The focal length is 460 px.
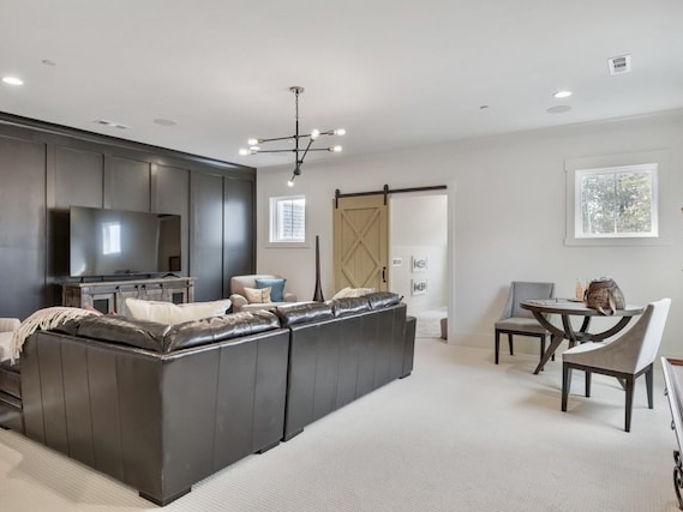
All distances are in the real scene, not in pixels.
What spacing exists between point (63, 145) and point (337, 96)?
3.70 metres

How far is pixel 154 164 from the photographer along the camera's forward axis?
695 cm

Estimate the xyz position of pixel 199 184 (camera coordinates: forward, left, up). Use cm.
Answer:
(761, 230, 117)

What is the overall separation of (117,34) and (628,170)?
5.32 metres

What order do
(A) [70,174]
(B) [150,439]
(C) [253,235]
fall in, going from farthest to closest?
(C) [253,235]
(A) [70,174]
(B) [150,439]

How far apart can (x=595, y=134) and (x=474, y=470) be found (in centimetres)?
441

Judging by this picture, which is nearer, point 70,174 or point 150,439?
point 150,439

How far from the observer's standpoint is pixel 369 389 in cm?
400

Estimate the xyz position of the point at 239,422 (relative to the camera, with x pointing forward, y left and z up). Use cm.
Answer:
(275, 60, -98)

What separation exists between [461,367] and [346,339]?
2.00 m

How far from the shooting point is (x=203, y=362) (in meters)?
2.51

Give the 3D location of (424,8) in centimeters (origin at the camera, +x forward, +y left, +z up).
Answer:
(299, -54, 161)

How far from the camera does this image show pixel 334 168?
7.64 meters

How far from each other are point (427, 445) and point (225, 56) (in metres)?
3.30

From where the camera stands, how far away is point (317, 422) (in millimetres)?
3432

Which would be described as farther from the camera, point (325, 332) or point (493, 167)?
point (493, 167)

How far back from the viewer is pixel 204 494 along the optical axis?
8.21 ft

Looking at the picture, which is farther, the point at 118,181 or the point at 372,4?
the point at 118,181

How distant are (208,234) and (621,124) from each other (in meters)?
6.08

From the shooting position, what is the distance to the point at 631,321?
511cm

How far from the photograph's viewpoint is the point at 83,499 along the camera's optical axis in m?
2.45

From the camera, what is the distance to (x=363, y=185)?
731 cm

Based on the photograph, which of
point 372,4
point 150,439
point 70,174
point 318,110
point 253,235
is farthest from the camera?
point 253,235
